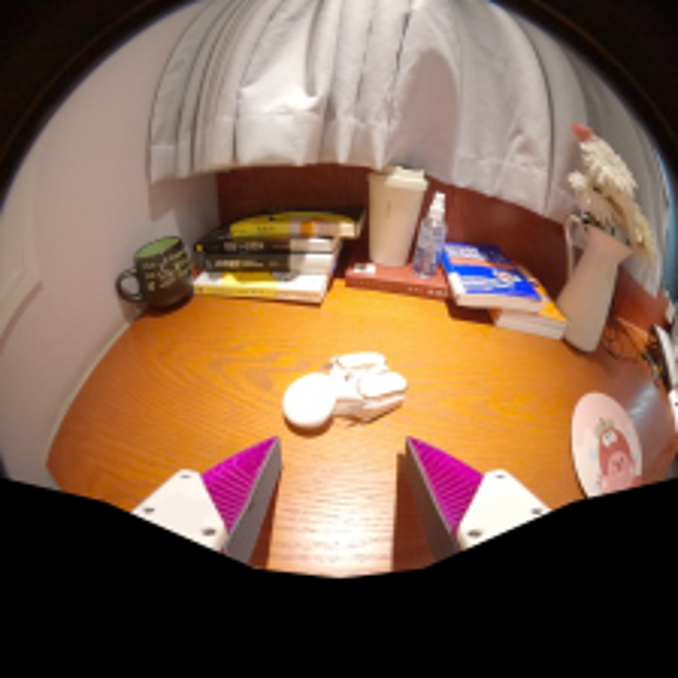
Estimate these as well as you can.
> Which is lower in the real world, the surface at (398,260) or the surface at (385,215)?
Of the surface at (398,260) and the surface at (385,215), the surface at (398,260) is lower.
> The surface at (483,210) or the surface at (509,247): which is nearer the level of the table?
The one that's lower is the surface at (509,247).
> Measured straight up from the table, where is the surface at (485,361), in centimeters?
Relative to the table, the height of the surface at (485,361) is 0.0 centimeters.
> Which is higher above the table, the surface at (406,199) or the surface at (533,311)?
The one that's higher is the surface at (406,199).
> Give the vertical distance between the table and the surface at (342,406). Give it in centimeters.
The surface at (342,406) is 1.6 centimeters above the table.
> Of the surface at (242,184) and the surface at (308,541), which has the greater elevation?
The one that's higher is the surface at (242,184).
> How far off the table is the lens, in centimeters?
The lens's height over the table is 20.1 centimeters.
